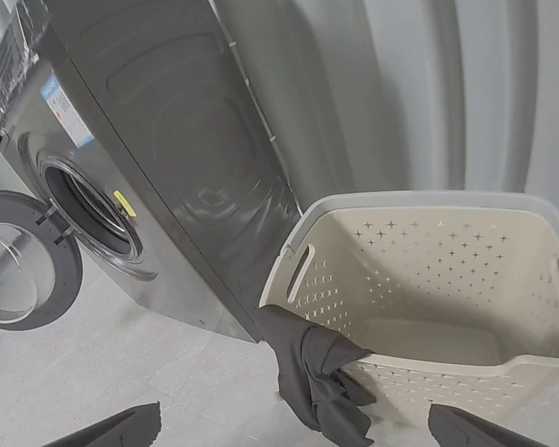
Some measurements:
Q: Is the garment at pixel <316, 376> nearer the camera than the spot at pixel <292, 402>, or is it the reverse?
1. the spot at pixel <292, 402>
2. the garment at pixel <316, 376>
A: 2. the garment at pixel <316, 376>
Q: Need depth of the spot at pixel <513, 239> from the camera.
1. 0.732 m
2. 1.477 m
3. 0.363 m
A: 3. 0.363 m
Q: Give me the range from the camera to the spot at pixel <477, 109>.
1. 0.615 m
2. 1.570 m
3. 0.983 m
A: 1. 0.615 m
Q: Please tell me the depth of the spot at pixel <188, 320> as seen from the camera.
1. 1.174 m
2. 0.814 m
3. 0.564 m
A: 2. 0.814 m
Q: please estimate depth for the spot at pixel <282, 267>
1. 1.141 m
2. 0.686 m
3. 0.412 m
A: 3. 0.412 m
